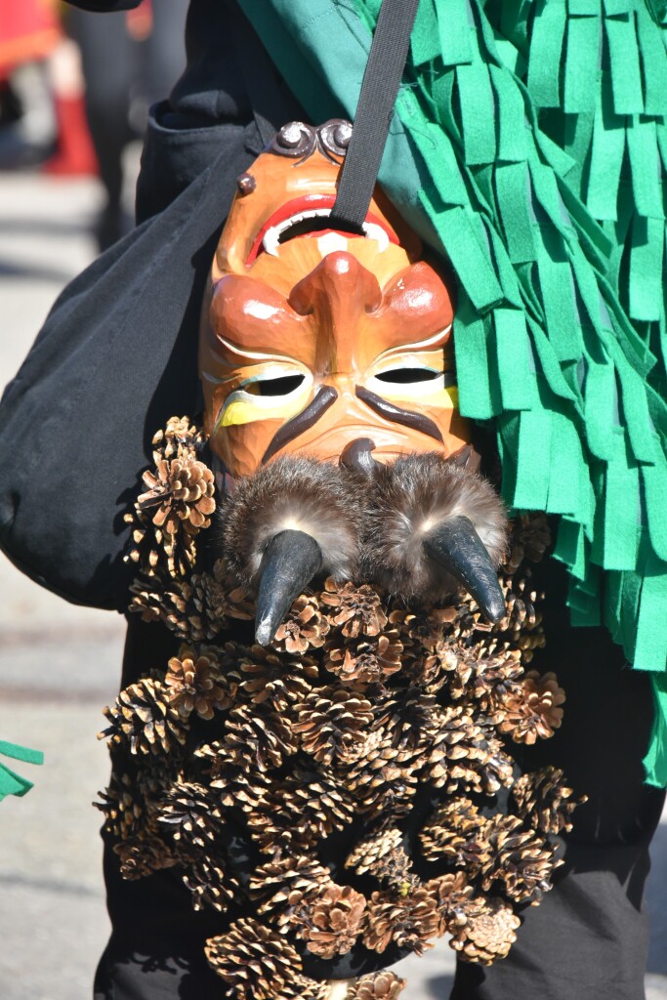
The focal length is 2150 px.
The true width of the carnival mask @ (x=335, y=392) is 0.17 m.
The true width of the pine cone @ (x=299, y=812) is 0.05 m.
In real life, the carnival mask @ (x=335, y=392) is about 0.32 m long.
